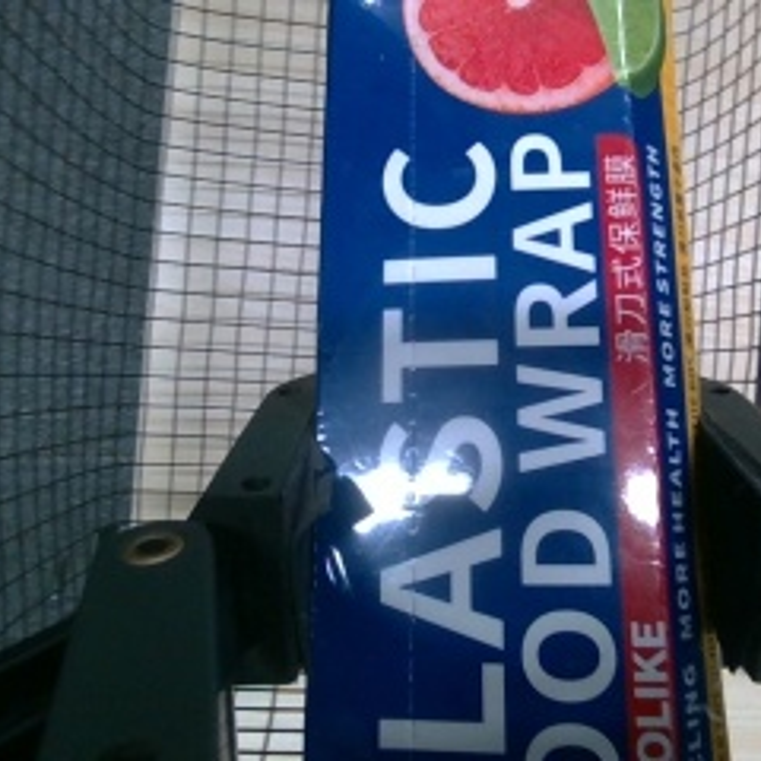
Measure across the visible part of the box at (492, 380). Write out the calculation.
True size ≈ 4.6 cm
Edges: (318, 380), (692, 380)
Size in the image = 692 - 318 = 374 px
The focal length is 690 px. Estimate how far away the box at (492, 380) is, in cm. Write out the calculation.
Distance = focal length * true size / size in the image = 690 * 4.6 / 374 = 8.5 cm
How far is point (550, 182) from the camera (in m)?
0.089
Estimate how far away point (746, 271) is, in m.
0.377
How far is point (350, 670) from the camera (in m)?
0.079
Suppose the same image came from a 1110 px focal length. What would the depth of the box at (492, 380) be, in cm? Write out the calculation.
Distance = focal length * true size / size in the image = 1110 * 4.6 / 374 = 13.7 cm
